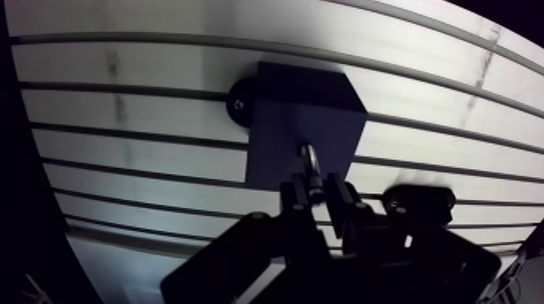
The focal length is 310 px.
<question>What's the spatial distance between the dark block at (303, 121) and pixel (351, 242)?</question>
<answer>That's roughly 0.092 meters.</answer>
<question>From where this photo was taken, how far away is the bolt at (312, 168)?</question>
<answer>Estimated at 0.188 meters.</answer>
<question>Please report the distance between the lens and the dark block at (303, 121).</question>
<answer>Roughly 0.199 meters.</answer>
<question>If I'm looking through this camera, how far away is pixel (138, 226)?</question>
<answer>The camera is 0.373 meters from pixel (138, 226).</answer>
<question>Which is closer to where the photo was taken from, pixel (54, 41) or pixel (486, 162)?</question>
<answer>Pixel (54, 41) is nearer.</answer>
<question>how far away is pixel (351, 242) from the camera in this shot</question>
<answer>Close to 0.130 meters.</answer>
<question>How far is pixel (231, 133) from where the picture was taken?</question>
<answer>Roughly 0.288 meters.</answer>
